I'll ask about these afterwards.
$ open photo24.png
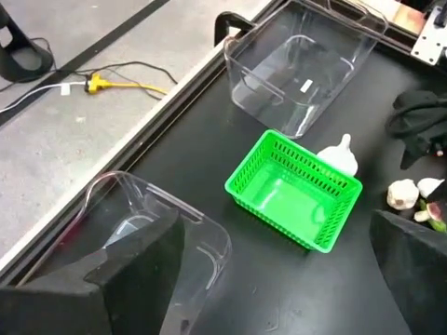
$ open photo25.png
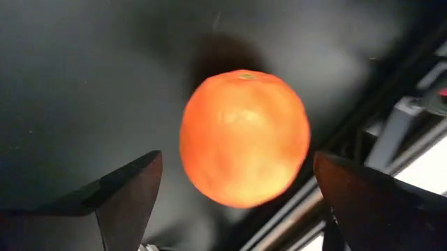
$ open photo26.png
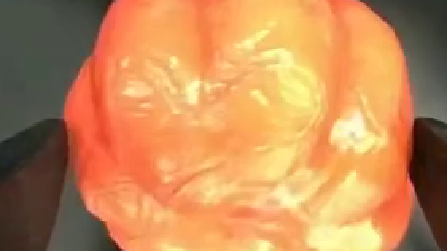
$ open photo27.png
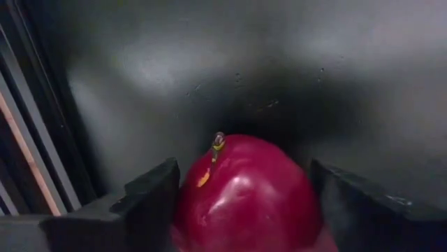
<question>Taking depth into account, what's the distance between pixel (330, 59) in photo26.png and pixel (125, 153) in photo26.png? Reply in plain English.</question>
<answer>I'd say 4.0 centimeters.</answer>
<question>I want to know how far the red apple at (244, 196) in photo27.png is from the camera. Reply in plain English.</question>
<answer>8.2 centimeters, roughly.</answer>
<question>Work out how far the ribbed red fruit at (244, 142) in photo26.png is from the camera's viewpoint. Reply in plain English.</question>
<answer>Estimated at 9.0 centimeters.</answer>
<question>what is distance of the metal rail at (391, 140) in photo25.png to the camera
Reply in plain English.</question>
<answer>Roughly 16.8 centimeters.</answer>
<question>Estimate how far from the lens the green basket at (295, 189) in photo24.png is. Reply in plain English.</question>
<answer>44.0 centimeters.</answer>
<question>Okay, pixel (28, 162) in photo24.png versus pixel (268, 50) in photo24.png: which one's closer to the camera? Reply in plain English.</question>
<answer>Pixel (268, 50) in photo24.png, by the look of it.</answer>
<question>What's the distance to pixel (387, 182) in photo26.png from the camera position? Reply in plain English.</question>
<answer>10.0 centimeters from the camera.</answer>
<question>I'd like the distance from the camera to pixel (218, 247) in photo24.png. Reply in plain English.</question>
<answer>About 40.6 centimeters from the camera.</answer>
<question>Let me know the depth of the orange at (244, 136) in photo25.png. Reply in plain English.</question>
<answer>That's 10.3 centimeters.</answer>
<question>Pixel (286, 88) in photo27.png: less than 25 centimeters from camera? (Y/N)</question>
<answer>Y</answer>
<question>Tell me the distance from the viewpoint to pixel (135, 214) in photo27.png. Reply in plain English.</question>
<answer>It's roughly 6.5 centimeters from the lens.</answer>
